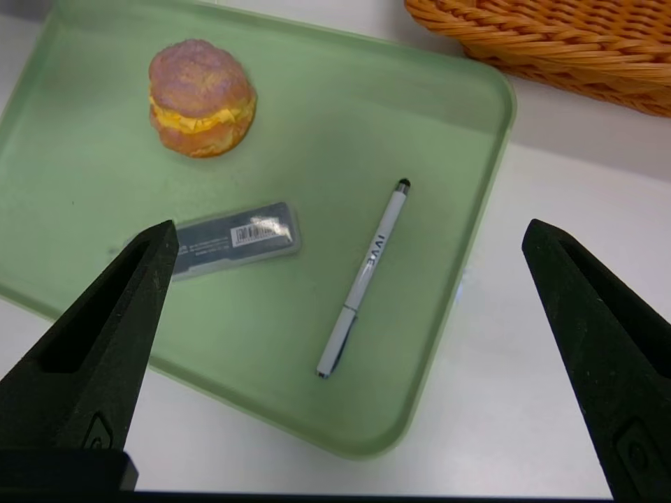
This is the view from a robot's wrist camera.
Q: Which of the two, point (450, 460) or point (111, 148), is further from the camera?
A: Point (111, 148).
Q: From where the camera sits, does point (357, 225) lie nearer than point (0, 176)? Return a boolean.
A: True
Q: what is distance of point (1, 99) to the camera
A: Roughly 37.7 centimetres.
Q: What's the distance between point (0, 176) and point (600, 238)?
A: Roughly 45.1 centimetres.
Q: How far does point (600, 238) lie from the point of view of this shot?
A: Roughly 28.7 centimetres.
